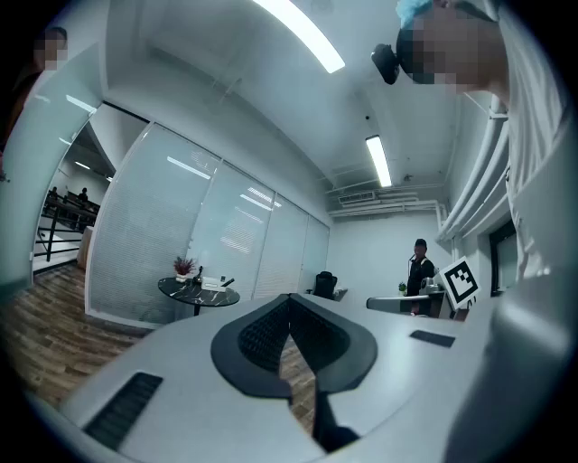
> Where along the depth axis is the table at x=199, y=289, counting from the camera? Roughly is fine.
4 feet
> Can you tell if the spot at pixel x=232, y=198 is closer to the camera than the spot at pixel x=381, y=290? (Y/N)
Y
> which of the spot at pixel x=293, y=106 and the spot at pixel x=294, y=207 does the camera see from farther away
The spot at pixel x=294, y=207
